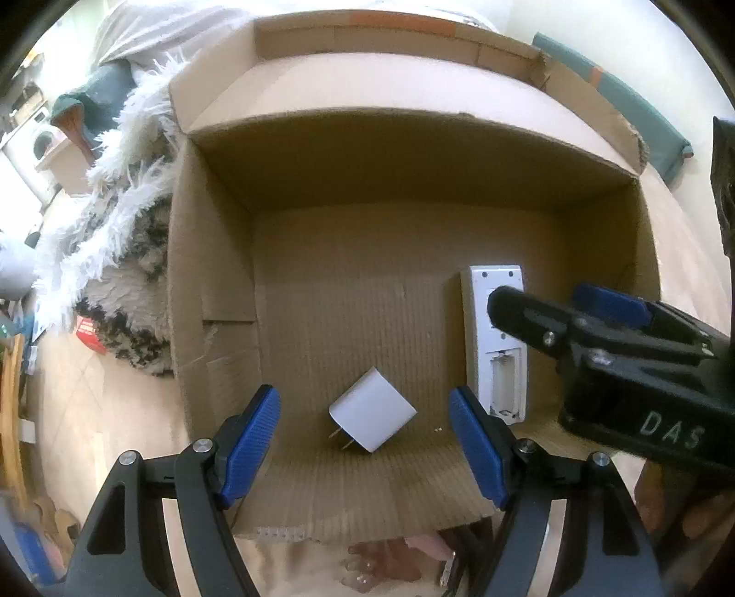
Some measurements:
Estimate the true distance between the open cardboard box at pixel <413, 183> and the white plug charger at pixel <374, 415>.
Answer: around 0.148 m
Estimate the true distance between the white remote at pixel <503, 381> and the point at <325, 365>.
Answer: around 0.129 m
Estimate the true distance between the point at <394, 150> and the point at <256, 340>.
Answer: around 0.146 m
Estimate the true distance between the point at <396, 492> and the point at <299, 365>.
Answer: around 0.105 m
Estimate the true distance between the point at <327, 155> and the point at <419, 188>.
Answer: around 0.072 m
